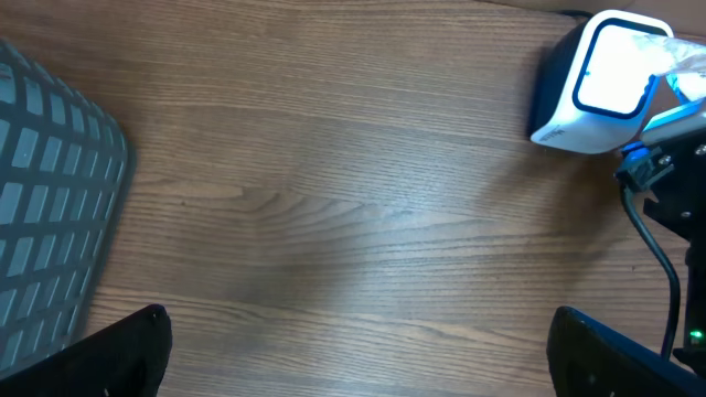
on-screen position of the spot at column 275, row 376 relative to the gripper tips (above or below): below
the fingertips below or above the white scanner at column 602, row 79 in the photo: below
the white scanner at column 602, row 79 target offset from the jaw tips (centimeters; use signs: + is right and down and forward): 23.8, -2.6, 28.7
